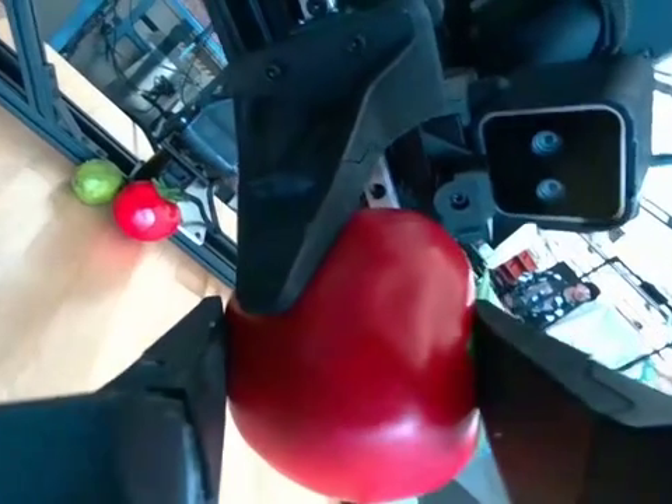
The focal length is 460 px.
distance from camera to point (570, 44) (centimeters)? 16.8 cm
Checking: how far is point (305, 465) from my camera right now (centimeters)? 9.3 cm
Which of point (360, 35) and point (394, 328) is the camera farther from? Point (360, 35)
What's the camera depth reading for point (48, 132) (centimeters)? 47.8 cm
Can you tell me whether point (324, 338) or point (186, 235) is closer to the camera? Point (324, 338)
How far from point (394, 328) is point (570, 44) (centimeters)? 14.0 cm
